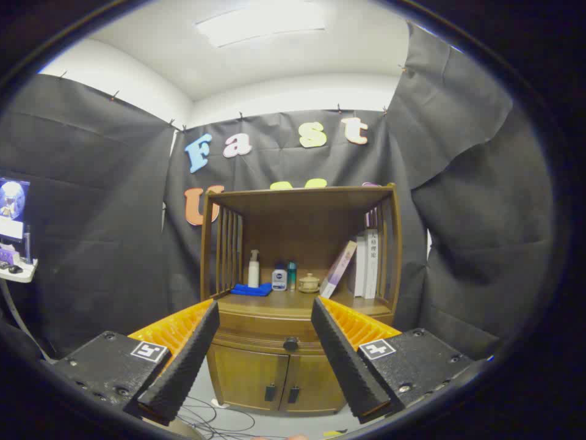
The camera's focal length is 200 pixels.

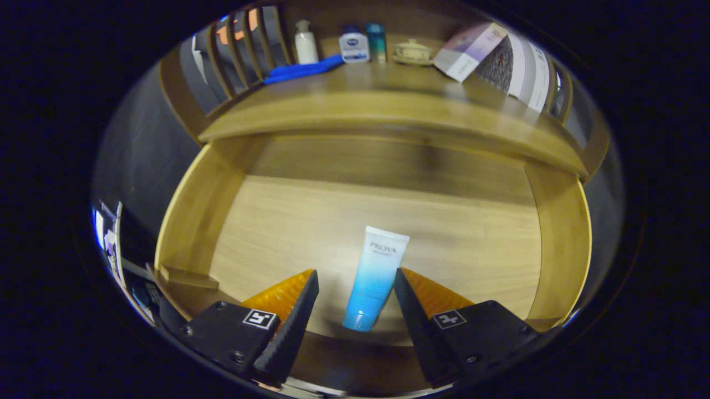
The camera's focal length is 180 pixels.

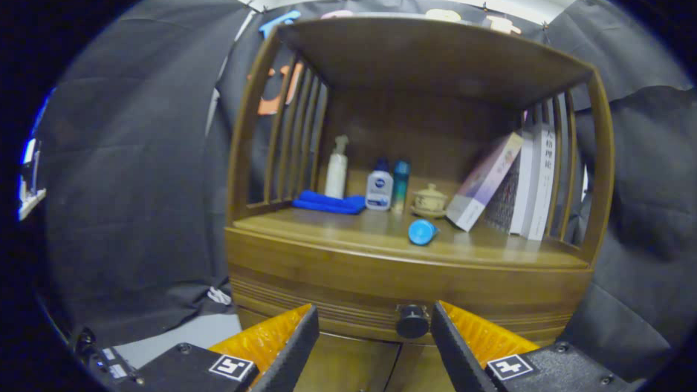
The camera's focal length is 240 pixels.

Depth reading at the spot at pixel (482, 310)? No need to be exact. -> Approximately 228 millimetres.
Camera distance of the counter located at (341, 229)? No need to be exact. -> Approximately 351 millimetres.
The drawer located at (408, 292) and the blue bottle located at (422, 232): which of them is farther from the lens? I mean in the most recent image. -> The blue bottle.
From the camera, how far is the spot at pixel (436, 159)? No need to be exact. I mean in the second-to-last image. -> Approximately 242 millimetres.
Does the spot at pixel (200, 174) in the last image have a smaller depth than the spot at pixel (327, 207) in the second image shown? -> Nope.
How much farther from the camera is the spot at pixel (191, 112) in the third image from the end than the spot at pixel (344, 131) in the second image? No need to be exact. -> 2075 millimetres.
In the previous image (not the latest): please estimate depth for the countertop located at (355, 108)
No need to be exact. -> Approximately 129 millimetres.
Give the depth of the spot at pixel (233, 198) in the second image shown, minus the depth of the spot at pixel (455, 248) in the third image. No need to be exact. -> -44 millimetres.
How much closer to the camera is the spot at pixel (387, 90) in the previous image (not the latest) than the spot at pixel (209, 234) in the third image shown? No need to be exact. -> 873 millimetres.
